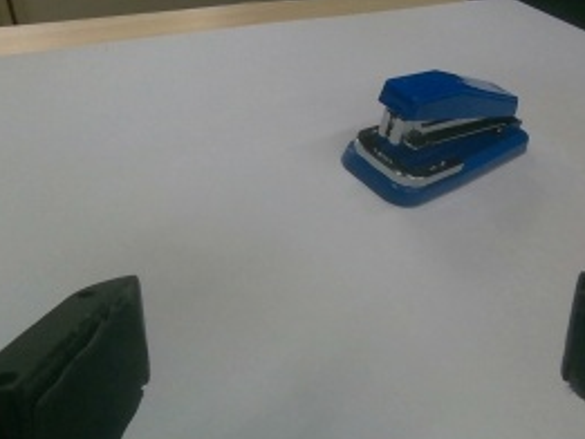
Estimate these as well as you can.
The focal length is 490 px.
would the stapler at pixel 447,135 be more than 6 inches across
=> No.
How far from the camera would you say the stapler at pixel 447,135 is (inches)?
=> 10.9 inches.
